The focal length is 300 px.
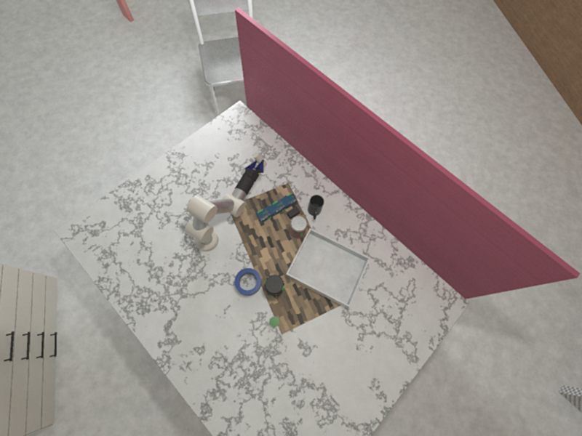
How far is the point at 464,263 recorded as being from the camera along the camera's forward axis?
4.140ft

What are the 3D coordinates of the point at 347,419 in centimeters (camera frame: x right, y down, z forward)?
(21.5, 77.2, 115.7)

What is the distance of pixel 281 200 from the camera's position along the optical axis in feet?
4.699

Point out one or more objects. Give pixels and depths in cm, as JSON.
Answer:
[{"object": "mug", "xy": [316, 203], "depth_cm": 146.6}, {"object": "bin", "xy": [328, 267], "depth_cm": 136.3}, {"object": "jar", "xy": [274, 285], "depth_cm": 120.4}]

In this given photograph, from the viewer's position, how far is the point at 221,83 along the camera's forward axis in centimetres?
211.2

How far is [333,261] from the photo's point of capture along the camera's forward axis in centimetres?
137.5

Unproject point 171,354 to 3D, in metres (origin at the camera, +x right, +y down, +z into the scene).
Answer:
(-0.478, 0.545, 1.210)

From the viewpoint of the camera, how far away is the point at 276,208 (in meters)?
1.417

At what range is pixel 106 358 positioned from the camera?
6.117 feet

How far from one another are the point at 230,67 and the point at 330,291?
1.735m

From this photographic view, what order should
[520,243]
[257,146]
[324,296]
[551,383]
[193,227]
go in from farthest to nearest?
[551,383], [257,146], [324,296], [193,227], [520,243]

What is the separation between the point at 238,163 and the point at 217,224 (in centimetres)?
34.1

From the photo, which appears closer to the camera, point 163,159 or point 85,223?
point 85,223

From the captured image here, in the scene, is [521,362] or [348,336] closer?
[348,336]

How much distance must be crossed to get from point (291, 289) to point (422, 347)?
1.953ft

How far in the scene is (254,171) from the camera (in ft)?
4.470

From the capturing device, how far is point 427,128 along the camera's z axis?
2619 millimetres

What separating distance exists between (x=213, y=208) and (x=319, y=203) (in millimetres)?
529
